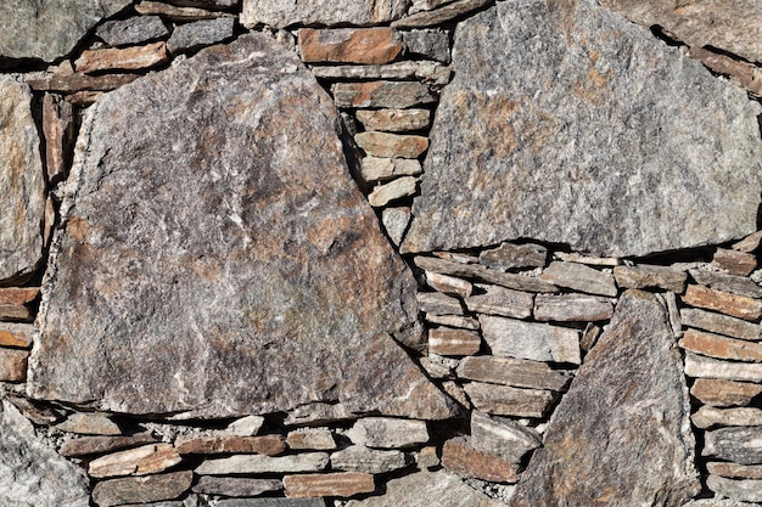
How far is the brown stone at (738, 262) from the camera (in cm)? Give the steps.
Opposite edges: (713, 257), (756, 266)
Physical size ≈ 14.6 cm
Size in the image = sqrt((756 - 713)^2 + (266 - 257)^2) = 44 px
Focal length ≈ 950 px
Distance = focal length * physical size / size in the image = 950 * 14.6 / 44 = 315.2 cm
